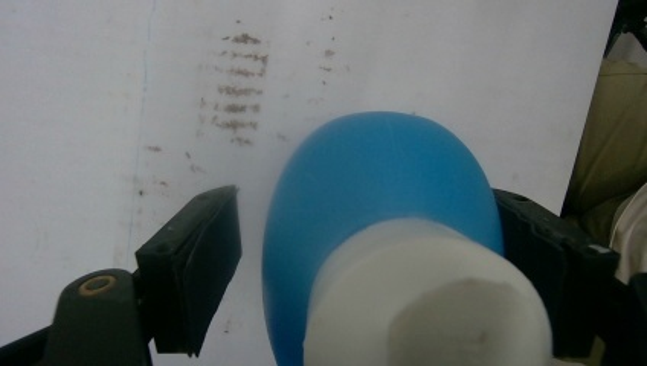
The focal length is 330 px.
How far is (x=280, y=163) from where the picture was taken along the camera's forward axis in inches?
8.90

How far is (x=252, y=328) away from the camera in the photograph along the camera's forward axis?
0.784 ft

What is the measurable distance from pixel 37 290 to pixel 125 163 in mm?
112

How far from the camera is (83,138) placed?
220 millimetres

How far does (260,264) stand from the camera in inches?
9.18

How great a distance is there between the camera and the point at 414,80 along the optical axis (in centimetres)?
22.2

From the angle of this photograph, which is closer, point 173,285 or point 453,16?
point 173,285

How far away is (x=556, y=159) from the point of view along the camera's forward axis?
9.13 inches

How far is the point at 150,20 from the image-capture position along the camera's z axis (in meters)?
0.21

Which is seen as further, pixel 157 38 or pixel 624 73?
pixel 624 73

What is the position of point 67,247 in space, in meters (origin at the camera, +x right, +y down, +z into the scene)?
(-0.178, 0.045, 0.228)

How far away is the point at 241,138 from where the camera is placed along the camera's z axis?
22.3 cm

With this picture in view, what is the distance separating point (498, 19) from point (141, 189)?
10.50 inches

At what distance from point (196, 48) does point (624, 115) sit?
417 millimetres

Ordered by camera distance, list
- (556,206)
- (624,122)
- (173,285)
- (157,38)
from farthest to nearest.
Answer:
(624,122)
(556,206)
(157,38)
(173,285)

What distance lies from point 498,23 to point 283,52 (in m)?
0.14

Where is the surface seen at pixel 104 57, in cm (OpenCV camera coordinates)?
(-14.3, -8.2, 21.4)
